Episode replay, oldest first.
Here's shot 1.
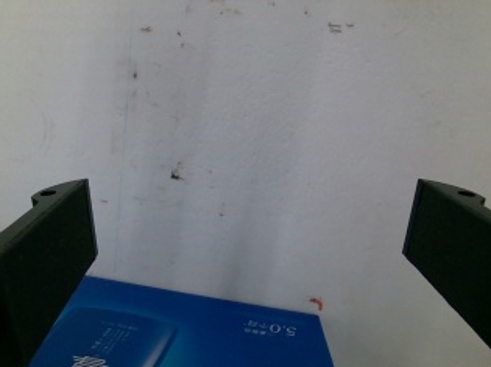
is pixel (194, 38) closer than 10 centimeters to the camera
No.
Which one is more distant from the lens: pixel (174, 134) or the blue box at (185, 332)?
Pixel (174, 134).
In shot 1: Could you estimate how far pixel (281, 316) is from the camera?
23.5 centimeters.
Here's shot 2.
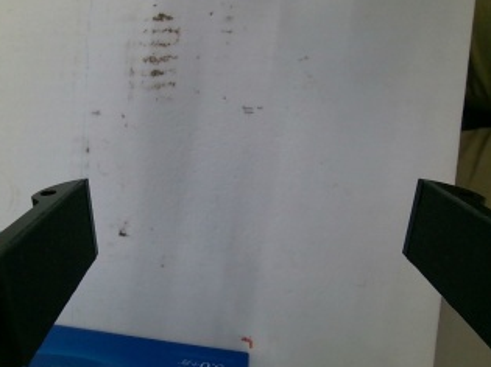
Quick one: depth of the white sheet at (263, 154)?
27.2 centimeters.
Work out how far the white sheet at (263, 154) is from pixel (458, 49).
16.6 centimeters.
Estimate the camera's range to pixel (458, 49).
26.6 centimeters.
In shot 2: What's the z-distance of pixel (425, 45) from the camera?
26.7 centimeters.
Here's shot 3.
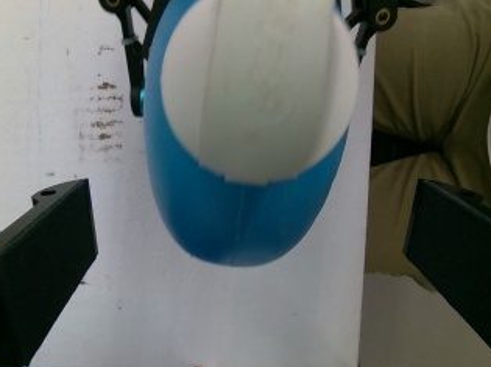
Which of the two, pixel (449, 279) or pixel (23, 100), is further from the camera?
Pixel (23, 100).
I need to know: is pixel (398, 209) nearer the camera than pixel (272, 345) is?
No.
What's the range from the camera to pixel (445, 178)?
44.7 centimeters.
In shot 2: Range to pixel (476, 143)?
42.7 centimeters.
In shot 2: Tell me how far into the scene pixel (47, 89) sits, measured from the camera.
27.4 centimeters.
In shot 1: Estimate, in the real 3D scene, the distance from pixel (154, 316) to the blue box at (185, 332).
2.5 centimeters.
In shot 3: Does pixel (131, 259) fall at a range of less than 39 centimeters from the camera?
Yes.
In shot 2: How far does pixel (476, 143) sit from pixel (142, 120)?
39.3 centimeters.
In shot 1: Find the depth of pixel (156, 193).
24.1 centimeters.
